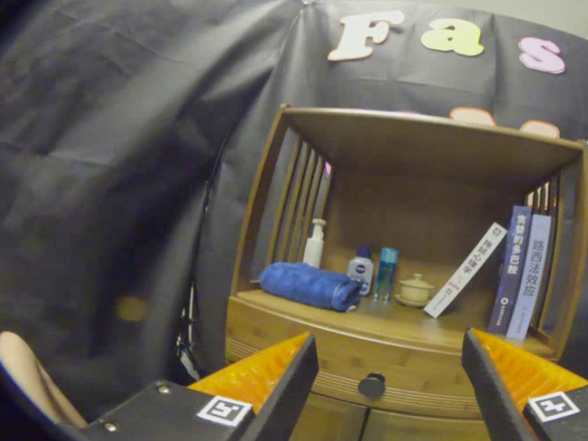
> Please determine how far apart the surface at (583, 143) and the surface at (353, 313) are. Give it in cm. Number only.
54.7
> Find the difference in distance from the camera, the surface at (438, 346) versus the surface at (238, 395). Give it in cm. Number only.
26.5
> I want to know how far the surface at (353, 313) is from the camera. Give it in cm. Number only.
51.0
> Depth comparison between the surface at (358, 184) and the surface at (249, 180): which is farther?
surface at (249, 180)
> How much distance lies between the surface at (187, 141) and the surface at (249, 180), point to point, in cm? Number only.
24.9
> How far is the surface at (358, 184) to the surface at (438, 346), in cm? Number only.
56.1
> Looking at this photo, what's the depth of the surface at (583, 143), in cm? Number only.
28.8
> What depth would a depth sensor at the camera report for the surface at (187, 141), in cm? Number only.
81.4
